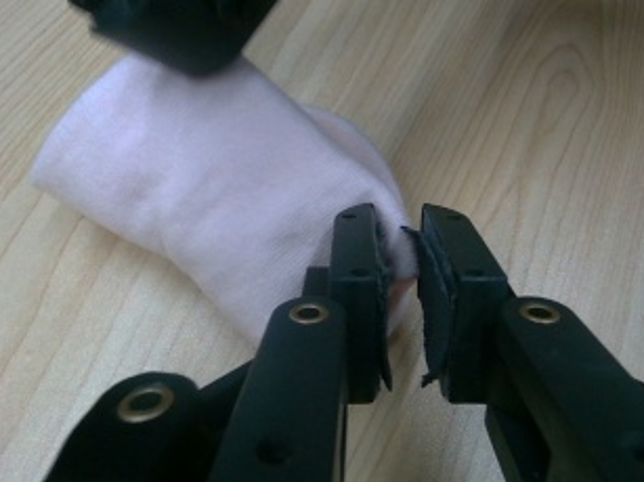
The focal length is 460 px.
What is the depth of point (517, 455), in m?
0.064
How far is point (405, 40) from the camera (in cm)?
16.6
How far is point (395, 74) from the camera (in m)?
0.159
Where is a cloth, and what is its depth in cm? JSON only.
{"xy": [219, 172], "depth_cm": 10.0}
